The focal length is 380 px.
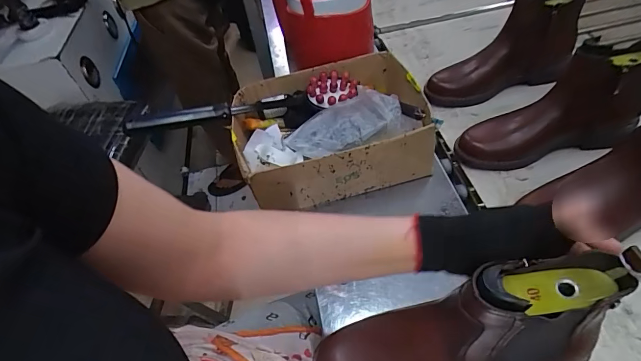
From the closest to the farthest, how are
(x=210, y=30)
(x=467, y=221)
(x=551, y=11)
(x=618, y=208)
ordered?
(x=467, y=221) < (x=618, y=208) < (x=551, y=11) < (x=210, y=30)

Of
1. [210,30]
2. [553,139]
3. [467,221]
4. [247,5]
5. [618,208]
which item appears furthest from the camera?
[210,30]

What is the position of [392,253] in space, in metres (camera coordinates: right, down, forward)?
(0.061, 0.062, 0.327)

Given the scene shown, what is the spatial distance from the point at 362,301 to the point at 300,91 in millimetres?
344

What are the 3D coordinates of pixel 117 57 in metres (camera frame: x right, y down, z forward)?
(-0.673, -0.409, 1.278)

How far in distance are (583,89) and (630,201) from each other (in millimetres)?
164

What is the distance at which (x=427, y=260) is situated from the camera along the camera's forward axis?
34.1 centimetres

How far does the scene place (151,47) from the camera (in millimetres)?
1124

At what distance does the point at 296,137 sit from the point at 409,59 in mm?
404

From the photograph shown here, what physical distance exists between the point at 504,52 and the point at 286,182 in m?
0.445

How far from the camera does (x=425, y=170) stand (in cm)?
56.8

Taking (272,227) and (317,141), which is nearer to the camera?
(272,227)

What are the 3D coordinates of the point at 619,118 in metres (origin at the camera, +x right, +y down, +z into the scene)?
(0.430, -0.088, 0.554)

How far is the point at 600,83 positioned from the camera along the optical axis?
0.523 meters

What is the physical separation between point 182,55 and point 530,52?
2.859 ft

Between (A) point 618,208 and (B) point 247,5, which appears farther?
(B) point 247,5

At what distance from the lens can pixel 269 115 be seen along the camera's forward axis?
2.025 ft

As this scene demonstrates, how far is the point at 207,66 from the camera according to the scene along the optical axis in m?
1.117

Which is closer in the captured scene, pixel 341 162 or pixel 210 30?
pixel 341 162

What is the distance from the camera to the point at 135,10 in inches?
39.76

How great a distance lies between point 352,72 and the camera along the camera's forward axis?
0.643 metres

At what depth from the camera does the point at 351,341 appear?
1.314 ft

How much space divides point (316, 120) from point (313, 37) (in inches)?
8.69
